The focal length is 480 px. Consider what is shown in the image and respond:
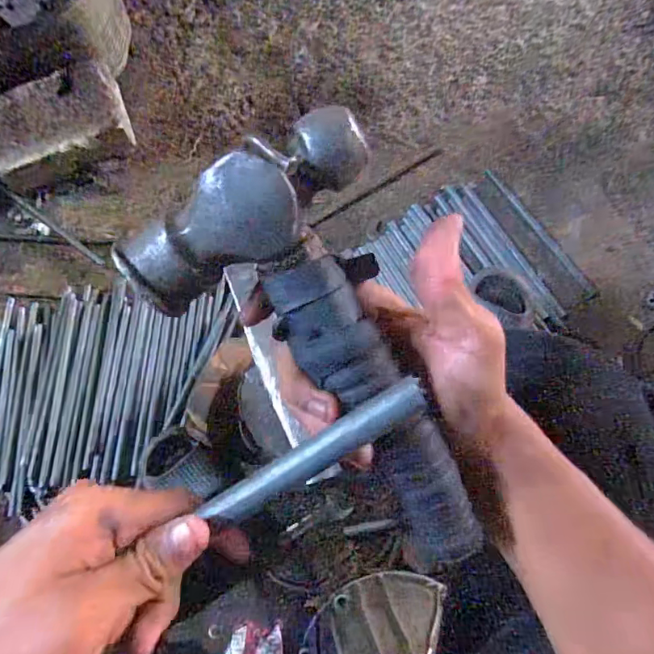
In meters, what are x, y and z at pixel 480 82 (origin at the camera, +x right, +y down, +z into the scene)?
(0.363, -0.577, 1.131)

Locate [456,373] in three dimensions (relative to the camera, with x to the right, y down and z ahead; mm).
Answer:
(60, 21, 221)

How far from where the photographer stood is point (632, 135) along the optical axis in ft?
3.458

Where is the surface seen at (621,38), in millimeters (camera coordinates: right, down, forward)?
(725, -711, 1179)

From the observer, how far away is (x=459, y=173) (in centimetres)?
104.5

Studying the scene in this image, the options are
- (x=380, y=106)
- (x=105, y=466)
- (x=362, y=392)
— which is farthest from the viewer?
(x=380, y=106)

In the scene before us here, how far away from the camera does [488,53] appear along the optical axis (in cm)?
116.4

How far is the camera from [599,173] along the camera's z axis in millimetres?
1026

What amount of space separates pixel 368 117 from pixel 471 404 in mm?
1006

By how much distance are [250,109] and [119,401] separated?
28.50 inches

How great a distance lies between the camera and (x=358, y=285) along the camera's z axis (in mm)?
247

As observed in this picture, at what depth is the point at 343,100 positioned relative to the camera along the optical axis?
1.102 meters

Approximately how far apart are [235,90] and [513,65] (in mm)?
669

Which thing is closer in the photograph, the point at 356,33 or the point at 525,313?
the point at 525,313

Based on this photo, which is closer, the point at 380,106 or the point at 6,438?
the point at 6,438

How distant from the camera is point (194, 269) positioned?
20.5cm

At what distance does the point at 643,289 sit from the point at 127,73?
1228 millimetres

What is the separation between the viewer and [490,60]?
3.794 feet

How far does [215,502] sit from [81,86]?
1088mm

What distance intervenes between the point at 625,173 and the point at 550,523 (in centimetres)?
102.5

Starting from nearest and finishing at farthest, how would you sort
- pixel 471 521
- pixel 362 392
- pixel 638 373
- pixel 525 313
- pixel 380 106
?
1. pixel 362 392
2. pixel 471 521
3. pixel 525 313
4. pixel 638 373
5. pixel 380 106

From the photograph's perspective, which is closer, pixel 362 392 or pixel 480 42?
pixel 362 392

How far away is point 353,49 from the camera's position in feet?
3.817
